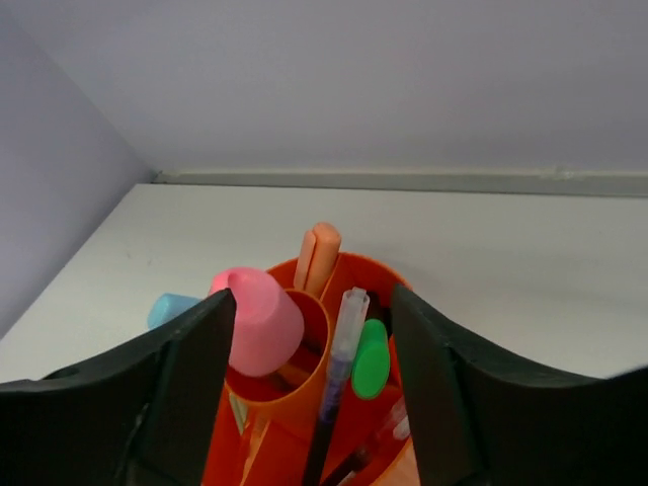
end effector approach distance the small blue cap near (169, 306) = 35 mm
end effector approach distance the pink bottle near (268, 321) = 5 mm
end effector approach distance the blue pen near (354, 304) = 9 mm
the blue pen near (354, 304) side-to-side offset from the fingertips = 17 mm to the right
